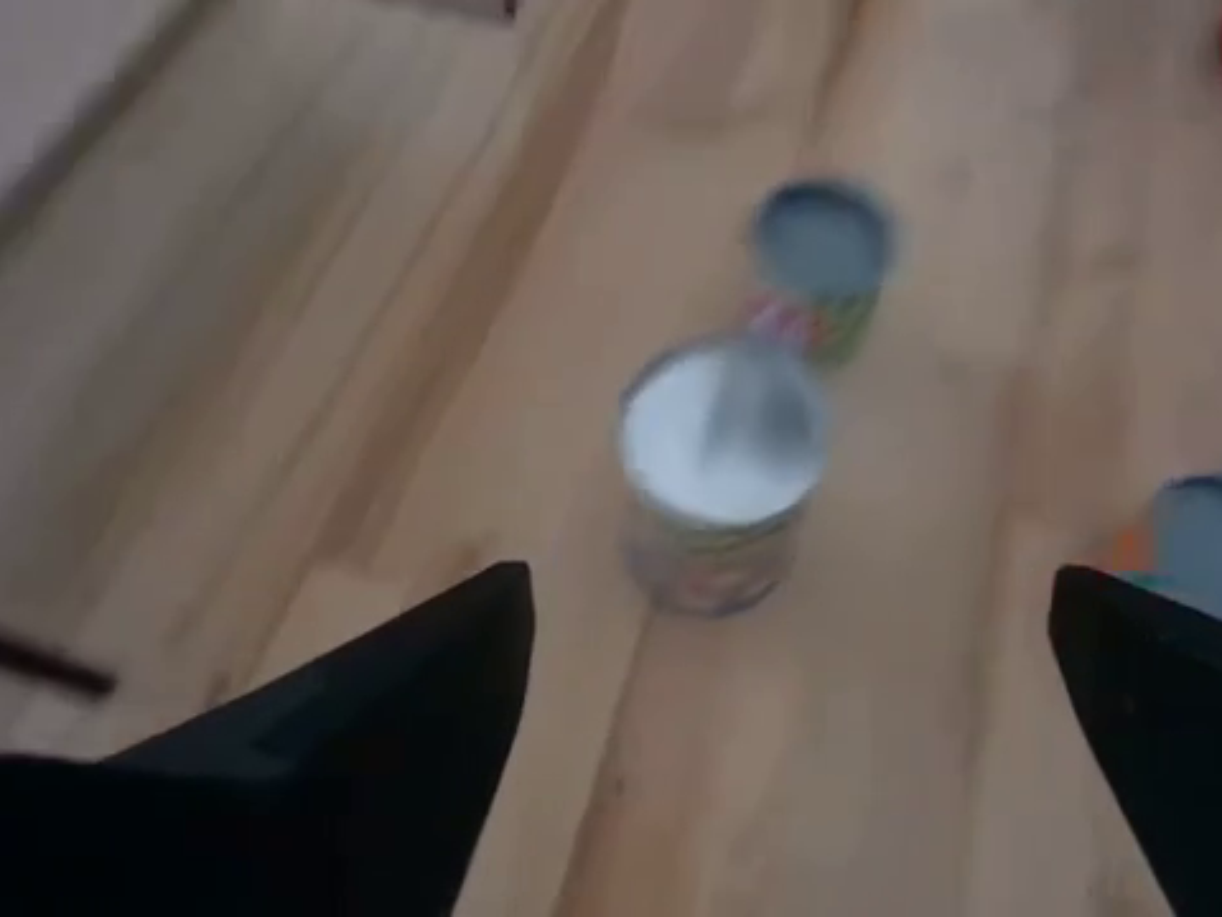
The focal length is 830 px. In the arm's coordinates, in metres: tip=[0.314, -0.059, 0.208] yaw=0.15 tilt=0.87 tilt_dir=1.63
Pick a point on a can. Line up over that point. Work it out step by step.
Can: at (721, 424)
Where the gripper would land: (700, 814)
Gap right in the image ≈ -0.002 m
Gap up in the image ≈ 0.100 m
Image right, in the arm's axes = (cos(yaw), sin(yaw)) = (cos(0.15), sin(0.15)) = (0.989, 0.149)
Image up, in the arm's axes = (-sin(yaw), cos(yaw)) = (-0.149, 0.989)
Move = gap right × image right + gap up × image up = -0.002 × (0.989, 0.149) + 0.100 × (-0.149, 0.989) = (-0.017, 0.099) m
Goal = tip + move = (0.314, -0.059) + (-0.017, 0.099) = (0.297, 0.040) m
Distance to move = √((-0.017)² + 0.099²) = 0.100 m
Lined up before moving (within 0.02 m)? 0.100 ≥ 0.02, so no
